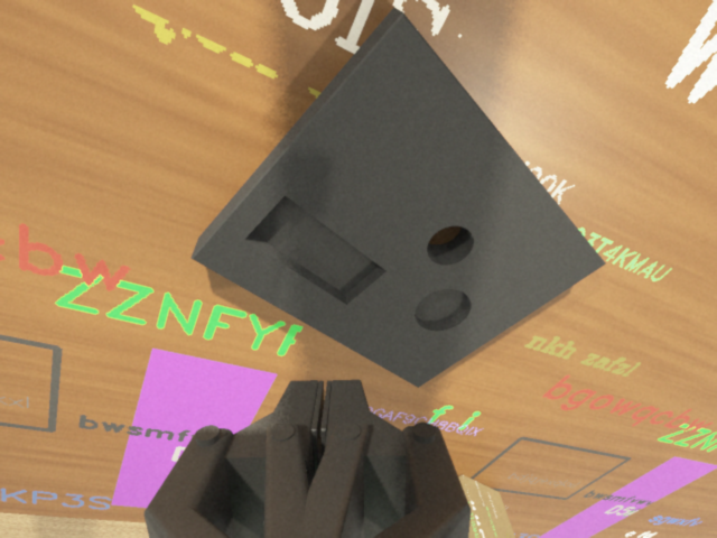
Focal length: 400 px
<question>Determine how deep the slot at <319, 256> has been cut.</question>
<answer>around 5 millimetres</answer>
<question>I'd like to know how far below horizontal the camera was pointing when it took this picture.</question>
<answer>around 52 degrees</answer>
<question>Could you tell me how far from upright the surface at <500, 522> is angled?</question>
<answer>around 0 degrees</answer>
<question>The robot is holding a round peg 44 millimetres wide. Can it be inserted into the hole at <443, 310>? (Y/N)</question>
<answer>N</answer>
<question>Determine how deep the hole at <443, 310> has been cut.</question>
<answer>around 4 millimetres</answer>
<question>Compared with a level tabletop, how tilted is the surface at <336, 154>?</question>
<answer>around 0 degrees</answer>
